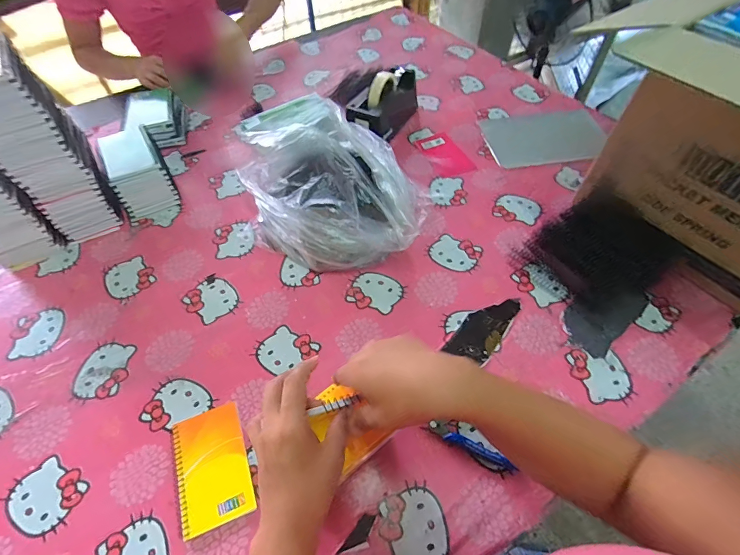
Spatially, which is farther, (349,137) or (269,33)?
(269,33)

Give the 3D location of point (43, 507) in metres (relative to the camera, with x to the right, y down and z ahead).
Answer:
(-0.383, 0.269, 0.440)

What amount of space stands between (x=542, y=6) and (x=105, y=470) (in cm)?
238.0

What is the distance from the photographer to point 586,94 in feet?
7.56

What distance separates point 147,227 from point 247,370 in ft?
1.19

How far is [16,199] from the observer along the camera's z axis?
55.0 centimetres

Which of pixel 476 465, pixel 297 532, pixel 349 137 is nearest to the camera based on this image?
pixel 297 532

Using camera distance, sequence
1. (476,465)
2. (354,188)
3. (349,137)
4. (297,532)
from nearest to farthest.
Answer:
(297,532) < (476,465) < (354,188) < (349,137)

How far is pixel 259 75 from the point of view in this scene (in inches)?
42.55

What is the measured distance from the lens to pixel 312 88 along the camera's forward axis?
0.97 meters

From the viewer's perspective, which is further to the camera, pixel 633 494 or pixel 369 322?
pixel 369 322

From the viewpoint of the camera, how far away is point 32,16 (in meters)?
1.19

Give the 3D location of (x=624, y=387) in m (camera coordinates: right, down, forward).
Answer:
(0.338, 0.146, 0.509)

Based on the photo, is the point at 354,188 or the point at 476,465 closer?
the point at 476,465

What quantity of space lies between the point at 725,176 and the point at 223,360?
71.3 cm

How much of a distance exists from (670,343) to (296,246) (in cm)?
57.0

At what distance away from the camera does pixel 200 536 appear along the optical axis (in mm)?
423

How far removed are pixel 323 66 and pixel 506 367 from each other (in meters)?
0.93

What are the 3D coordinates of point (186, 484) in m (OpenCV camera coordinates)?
(-0.216, 0.243, 0.443)

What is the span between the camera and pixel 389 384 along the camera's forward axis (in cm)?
29.4

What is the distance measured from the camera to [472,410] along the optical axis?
11.65 inches

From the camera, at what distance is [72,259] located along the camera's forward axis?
2.128 ft

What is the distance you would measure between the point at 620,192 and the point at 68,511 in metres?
0.88
